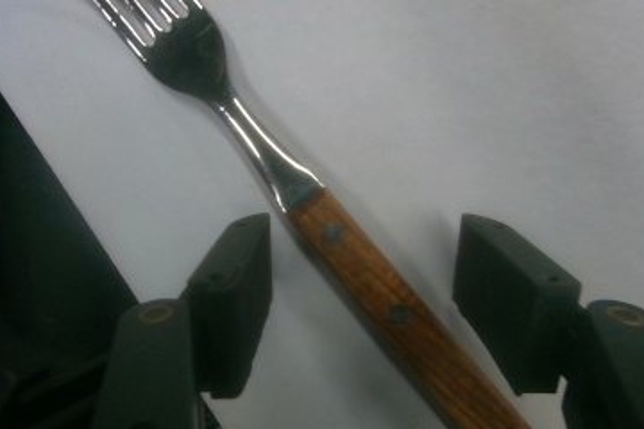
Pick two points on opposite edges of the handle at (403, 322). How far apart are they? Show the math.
Actual size ≈ 1.2 cm
Opposite edges: (386, 338), (424, 306)
Size in the image = √((424 − 386)² + (338 − 306)²) = 50 px
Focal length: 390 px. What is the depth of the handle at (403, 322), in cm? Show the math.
Depth = focal length × actual size ÷ size in the image = 390 × 1.2 ÷ 50 = 9.4 cm
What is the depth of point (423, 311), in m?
0.09
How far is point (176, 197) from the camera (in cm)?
11.9
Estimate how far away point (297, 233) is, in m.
0.12
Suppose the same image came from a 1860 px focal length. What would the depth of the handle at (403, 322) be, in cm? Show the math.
Depth = focal length × actual size ÷ size in the image = 1860 × 1.2 ÷ 50 = 44.6 cm
